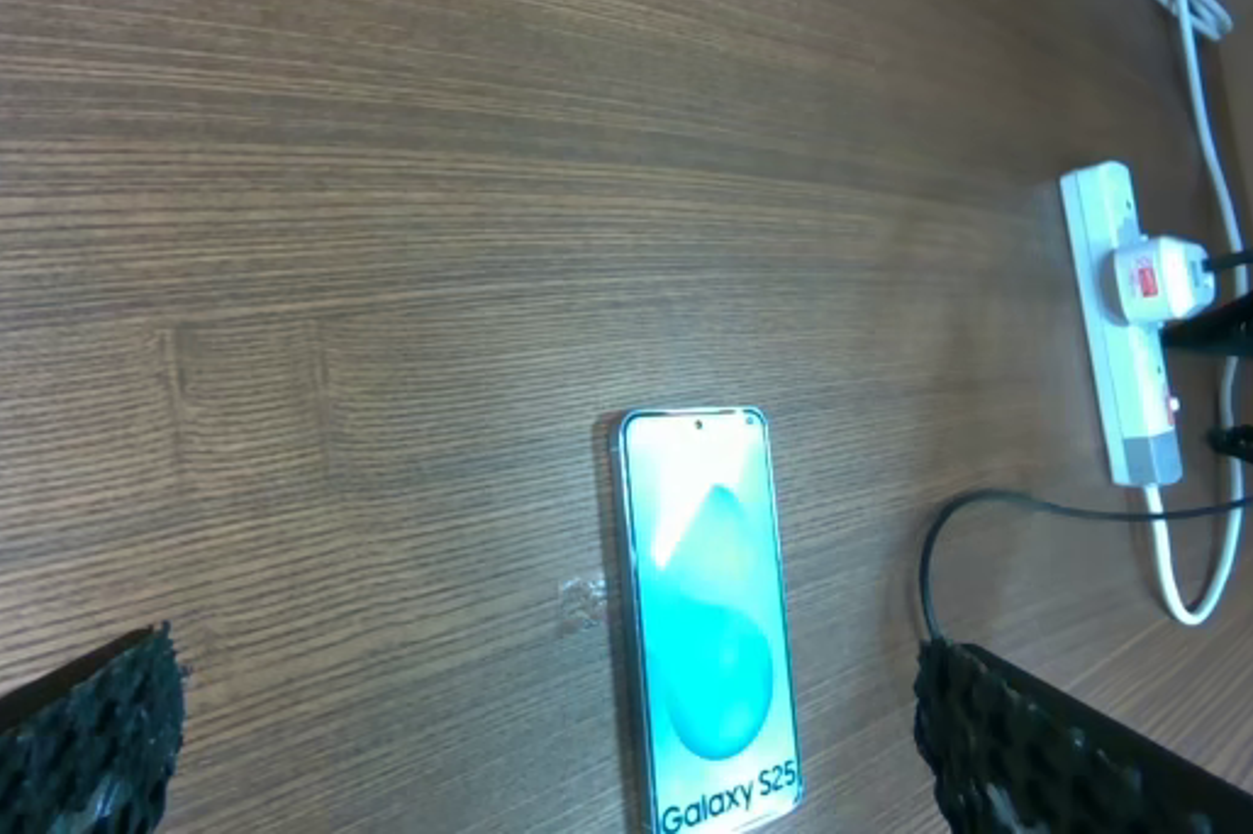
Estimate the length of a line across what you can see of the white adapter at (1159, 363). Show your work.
True size ≈ 19.8 cm
Endpoints: (1125, 166), (1179, 478)
Size in pixels = √((1179 - 1125)² + (478 - 166)²) = 317 px
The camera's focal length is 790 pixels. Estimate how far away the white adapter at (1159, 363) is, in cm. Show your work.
Depth = focal length × true size / size in pixels = 790 × 19.8 / 317 = 49.3 cm
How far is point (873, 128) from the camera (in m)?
0.39
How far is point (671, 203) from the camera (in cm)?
30.0
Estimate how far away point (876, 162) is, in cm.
38.2
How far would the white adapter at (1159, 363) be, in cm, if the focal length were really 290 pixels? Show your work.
Depth = focal length × true size / size in pixels = 290 × 19.8 / 317 = 18.1 cm
